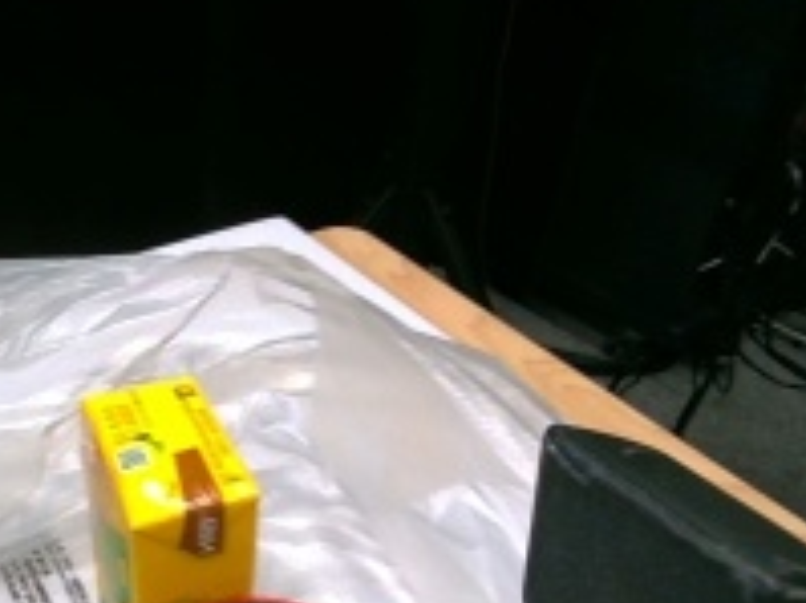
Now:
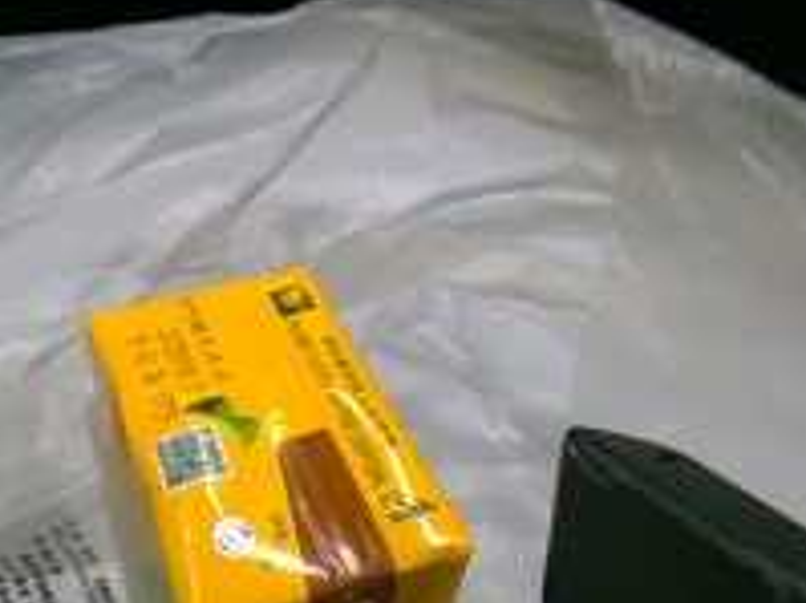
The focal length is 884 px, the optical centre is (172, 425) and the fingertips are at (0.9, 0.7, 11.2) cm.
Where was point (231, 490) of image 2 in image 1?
[151, 471]
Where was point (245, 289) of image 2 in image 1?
[161, 386]
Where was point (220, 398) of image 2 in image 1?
[147, 434]
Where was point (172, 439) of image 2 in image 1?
[124, 450]
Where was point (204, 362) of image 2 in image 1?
[140, 418]
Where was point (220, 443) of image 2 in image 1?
[147, 452]
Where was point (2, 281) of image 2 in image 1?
[31, 383]
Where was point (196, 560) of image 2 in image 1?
[134, 499]
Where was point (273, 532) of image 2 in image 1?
[170, 488]
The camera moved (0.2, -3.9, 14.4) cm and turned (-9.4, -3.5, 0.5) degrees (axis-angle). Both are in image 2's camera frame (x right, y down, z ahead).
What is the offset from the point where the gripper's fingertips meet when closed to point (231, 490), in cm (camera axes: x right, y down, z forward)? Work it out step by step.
Same point in image 1: (151, 471)
Lens distortion: small
Without the rotation = (151, 471) rotated by (9.4, 3.5, -0.5) degrees = (205, 325)
Parallax in y = 325 - 490 = -165 px
Pixels from centre = 325 - 425 = -100 px
Depth = (focal length * move down - pixels from centre * move ahead) / parallax = (884 * (-3.9) - (-100) * 14.4) / (-165) = (-3447.6 - (-1440)) / (-165) = -2007.6 / (-165) = 12.2 cm
Right of the camera = (x - centre x) * depth / focal length = (231 - 172) * 12.2 / 884 = 0.8 cm
Down from the camera = (y - centre y) * depth / focal length = (490 - 425) * 12.2 / 884 = 0.9 cm
Offset = (right, down, depth) - fingertips = (0.8, 0.9, 12.2) - (0.9, 0.7, 11.2) = (-0.1, 0.2, 1.0) cm
Would closing now pinch that exact spot? maybe
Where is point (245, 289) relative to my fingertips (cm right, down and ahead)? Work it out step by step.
Same point in image 1: (161, 386)
Lens distortion: small
Without the rotation = (161, 386) rotated by (9.4, 3.5, -0.5) degrees = (215, 238)
Parallax in y = 238 - 289 = -51 px
Pixels from centre = 238 - 425 = -187 px
Depth = (focal length * move down - pixels from centre * move ahead) / parallax = (884 * (-3.9) - (-187) * 14.4) / (-51) = (-3447.6 - (-2692.8)) / (-51) = -754.8 / (-51) = 14.8 cm
Right of the camera = (x - centre x) * depth / focal length = (245 - 172) * 14.8 / 884 = 1.2 cm
Down from the camera = (y - centre y) * depth / focal length = (289 - 425) * 14.8 / 884 = -2.3 cm
Offset = (right, down, depth) - fingertips = (1.2, -2.3, 14.8) - (0.9, 0.7, 11.2) = (0.3, -3.0, 3.6) cm
Would closing now pinch that exact spot? no
